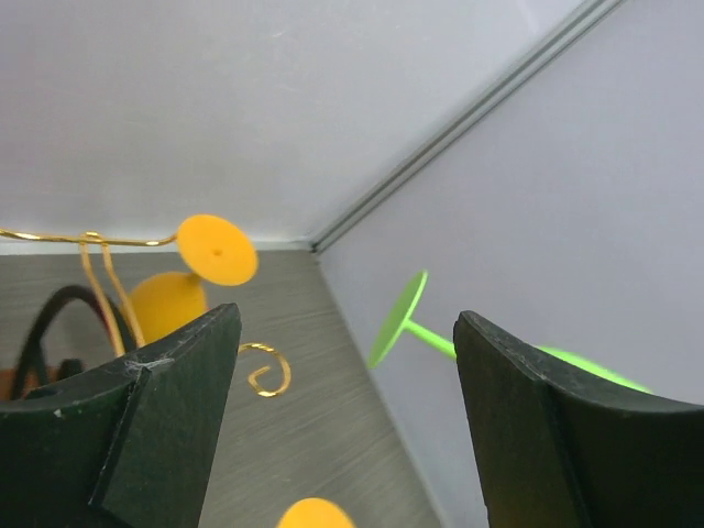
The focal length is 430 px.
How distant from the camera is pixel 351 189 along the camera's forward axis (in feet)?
2.756

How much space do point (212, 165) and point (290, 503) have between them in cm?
47.6

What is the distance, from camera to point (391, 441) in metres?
0.790

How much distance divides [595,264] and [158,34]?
25.93 inches

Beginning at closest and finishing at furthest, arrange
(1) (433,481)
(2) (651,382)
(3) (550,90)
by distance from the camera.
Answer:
(2) (651,382)
(3) (550,90)
(1) (433,481)

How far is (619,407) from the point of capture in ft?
0.205

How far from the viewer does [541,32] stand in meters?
0.662

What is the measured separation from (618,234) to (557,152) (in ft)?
0.530

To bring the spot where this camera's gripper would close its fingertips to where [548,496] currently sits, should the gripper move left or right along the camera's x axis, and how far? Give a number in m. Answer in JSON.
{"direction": "right", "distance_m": 0.039}

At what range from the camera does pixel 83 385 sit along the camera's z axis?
7.8cm

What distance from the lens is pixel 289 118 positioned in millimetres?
572

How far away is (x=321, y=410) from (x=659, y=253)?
569 millimetres

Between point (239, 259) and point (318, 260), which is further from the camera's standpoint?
point (318, 260)

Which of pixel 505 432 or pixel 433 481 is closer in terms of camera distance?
pixel 505 432

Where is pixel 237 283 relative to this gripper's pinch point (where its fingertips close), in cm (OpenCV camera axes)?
(-9.6, -0.2, 22.0)

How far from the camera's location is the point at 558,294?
0.705 metres

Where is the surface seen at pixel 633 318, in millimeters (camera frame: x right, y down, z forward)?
(424, 79, 644)

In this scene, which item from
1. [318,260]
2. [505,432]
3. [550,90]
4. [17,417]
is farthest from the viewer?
[318,260]

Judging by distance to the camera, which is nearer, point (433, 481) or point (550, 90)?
point (550, 90)

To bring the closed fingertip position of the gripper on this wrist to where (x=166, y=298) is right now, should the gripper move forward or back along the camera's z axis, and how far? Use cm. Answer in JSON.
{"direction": "forward", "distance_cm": 25.2}

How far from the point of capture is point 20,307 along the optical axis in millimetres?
488

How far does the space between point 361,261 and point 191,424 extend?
0.829 metres

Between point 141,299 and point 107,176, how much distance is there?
0.644 ft

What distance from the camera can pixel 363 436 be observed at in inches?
29.63

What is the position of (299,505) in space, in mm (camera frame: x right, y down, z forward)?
(-36, 165, 295)

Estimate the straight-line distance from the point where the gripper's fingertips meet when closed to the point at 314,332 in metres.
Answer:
0.667

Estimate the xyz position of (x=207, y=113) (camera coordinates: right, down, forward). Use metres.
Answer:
(-0.168, -0.177, 0.499)
